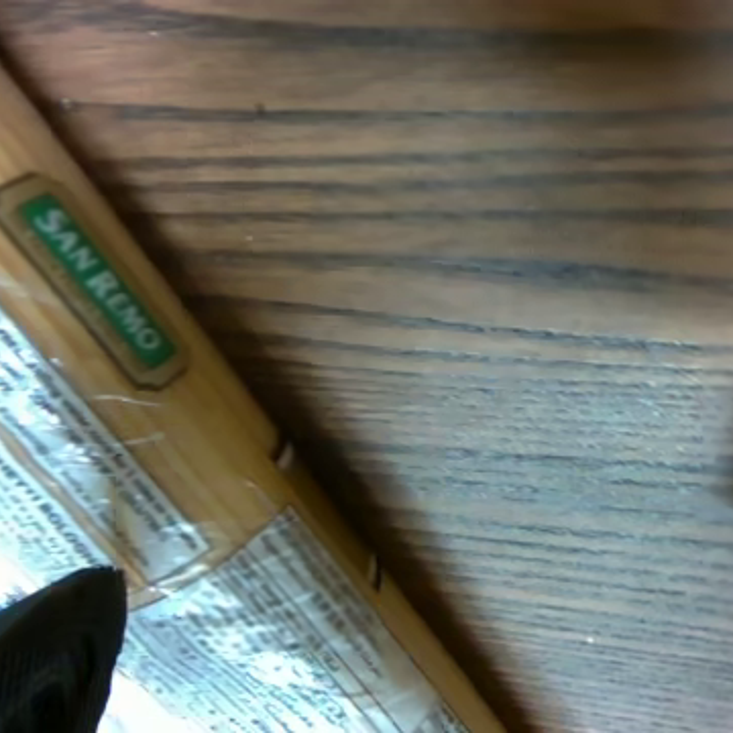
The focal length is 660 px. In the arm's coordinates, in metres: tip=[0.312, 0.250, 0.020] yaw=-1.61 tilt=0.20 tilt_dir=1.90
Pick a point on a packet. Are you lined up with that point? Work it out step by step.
Packet: pixel (37, 387)
Going straight down, the gripper lands at: (463, 490)
Error right in the image: about -0.064 m
Error up in the image: about 0.025 m
Image right, in the arm's axes = (cos(yaw), sin(yaw)) = (cos(-1.61), sin(-1.61)) = (-0.039, -0.999)
Image up, in the arm's axes = (-sin(yaw), cos(yaw)) = (0.999, -0.039)
Move = error right * image right + error up * image up = -0.064 * (-0.039, -0.999) + 0.025 * (0.999, -0.039) = (0.027, 0.063) m
New position = tip + move = (0.312, 0.250) + (0.027, 0.063) = (0.339, 0.313) m
Distance to move = sqrt(0.027^2 + 0.063^2) = 0.069 m
Lined up (within 0.02 m)? 0.069 >= 0.02, so no
